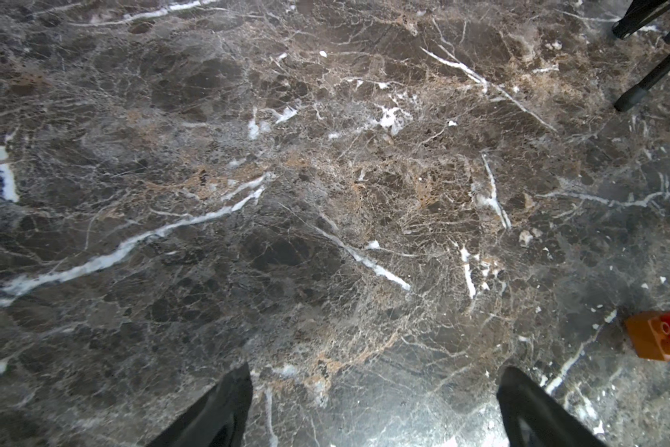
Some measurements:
Quick one: lateral offset from the jaws to the lego at (648, 329)?
Answer:
Right: 239 millimetres.
How much more must the gripper move forward for its fingers to be level with the lego at (648, 329)?
Answer:
About 104 millimetres.
